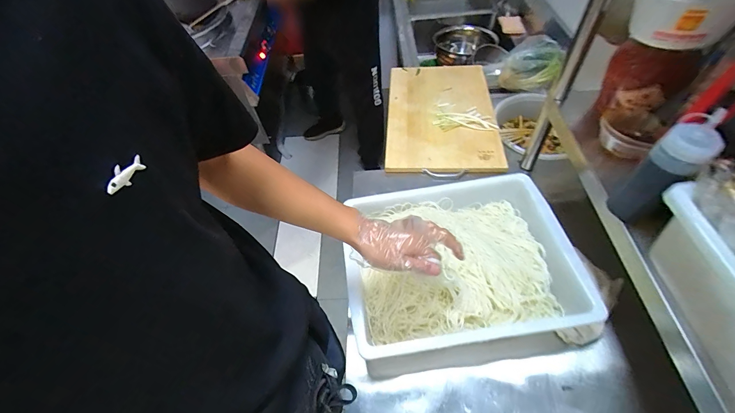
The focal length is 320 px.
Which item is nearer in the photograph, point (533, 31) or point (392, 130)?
point (392, 130)

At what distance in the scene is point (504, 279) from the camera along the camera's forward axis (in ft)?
2.060

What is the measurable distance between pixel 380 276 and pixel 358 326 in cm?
10.5

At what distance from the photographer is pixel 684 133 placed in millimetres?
415

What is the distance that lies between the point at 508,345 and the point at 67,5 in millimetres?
809

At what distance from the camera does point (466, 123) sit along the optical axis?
3.349 feet

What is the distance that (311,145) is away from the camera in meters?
2.305

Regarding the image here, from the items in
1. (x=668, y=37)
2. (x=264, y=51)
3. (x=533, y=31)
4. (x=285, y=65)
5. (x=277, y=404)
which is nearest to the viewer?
(x=277, y=404)

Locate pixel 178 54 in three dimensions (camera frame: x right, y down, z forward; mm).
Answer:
(-152, -122, 253)

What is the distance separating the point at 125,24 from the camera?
234 mm

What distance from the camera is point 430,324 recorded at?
595mm

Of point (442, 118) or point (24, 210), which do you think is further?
point (442, 118)

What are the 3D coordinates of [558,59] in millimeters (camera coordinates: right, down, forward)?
(664, -513, 1100)

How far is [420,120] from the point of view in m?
1.052

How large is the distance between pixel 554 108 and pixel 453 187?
0.310 meters

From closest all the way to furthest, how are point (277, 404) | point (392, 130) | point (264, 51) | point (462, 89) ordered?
point (277, 404) → point (392, 130) → point (462, 89) → point (264, 51)

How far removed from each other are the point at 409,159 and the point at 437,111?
0.248 metres

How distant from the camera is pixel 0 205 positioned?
0.247m

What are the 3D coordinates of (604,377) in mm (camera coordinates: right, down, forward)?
(457, 329, 609)

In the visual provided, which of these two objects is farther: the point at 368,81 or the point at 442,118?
the point at 368,81

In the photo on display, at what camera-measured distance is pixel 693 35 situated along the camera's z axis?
1.643 feet

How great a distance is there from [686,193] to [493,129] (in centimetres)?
61.6

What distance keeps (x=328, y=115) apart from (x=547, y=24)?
1425 millimetres
